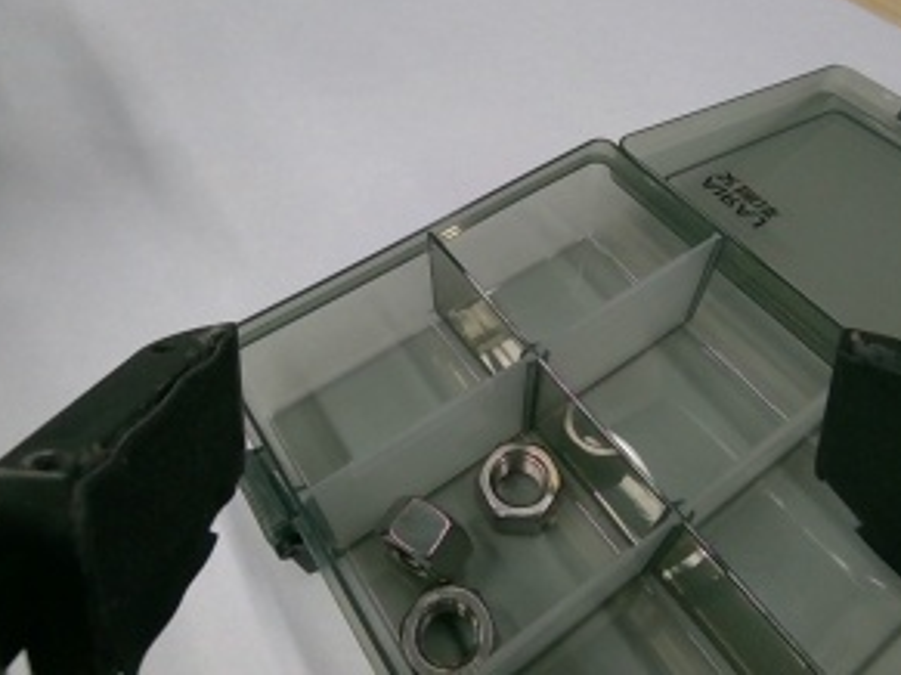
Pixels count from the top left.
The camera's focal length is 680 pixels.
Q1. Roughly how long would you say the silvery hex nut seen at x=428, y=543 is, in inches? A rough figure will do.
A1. 1

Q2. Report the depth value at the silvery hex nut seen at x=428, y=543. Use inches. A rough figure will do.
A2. 6

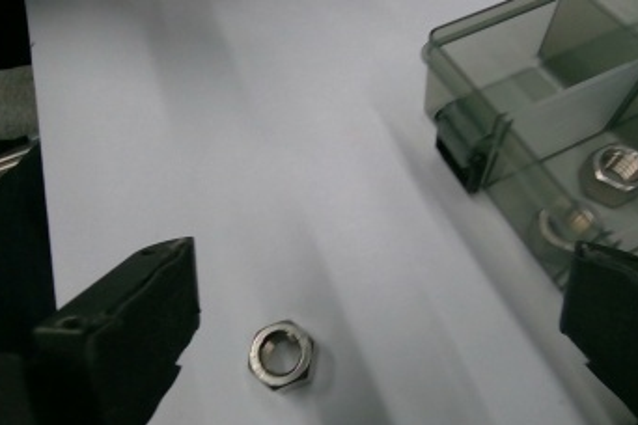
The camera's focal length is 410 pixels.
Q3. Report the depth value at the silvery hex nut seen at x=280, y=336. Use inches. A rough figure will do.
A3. 6

